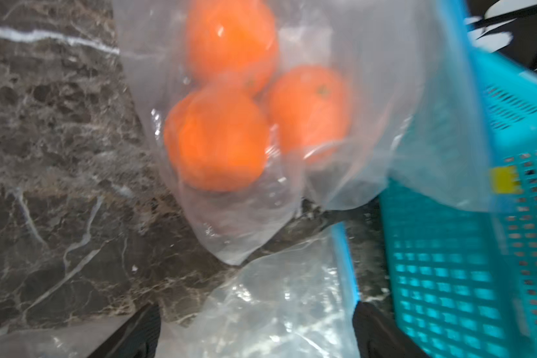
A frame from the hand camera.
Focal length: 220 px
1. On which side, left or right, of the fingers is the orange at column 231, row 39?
The answer is left.
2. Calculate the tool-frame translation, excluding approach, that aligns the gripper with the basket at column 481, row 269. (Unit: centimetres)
The alignment correction needed for the basket at column 481, row 269 in the gripper frame is 15.0 centimetres right and 2.1 centimetres down.
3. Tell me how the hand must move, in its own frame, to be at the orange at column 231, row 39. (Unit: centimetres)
Move the gripper 1.5 centimetres left, 10.6 centimetres up and 11.7 centimetres forward.
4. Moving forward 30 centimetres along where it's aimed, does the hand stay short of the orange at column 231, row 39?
no
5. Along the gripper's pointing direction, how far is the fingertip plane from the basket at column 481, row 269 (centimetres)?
Something like 4.3 centimetres.
